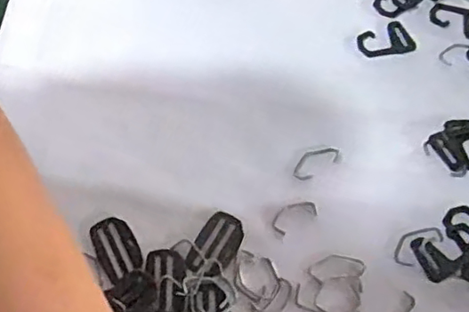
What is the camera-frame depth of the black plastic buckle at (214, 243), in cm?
40.7
